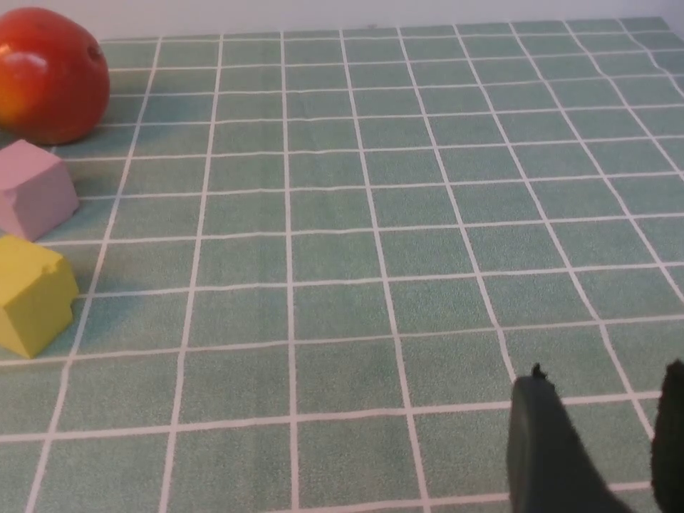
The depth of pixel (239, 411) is 266 millimetres.
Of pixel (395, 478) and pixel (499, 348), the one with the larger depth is pixel (499, 348).
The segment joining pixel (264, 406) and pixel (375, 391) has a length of 47 millimetres.
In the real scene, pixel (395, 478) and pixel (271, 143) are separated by 245 millimetres, point to point.
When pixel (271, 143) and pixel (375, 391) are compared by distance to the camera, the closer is pixel (375, 391).
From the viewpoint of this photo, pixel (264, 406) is 267 millimetres away.
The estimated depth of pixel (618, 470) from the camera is 244 millimetres.
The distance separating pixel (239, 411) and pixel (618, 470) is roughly 150 millimetres.
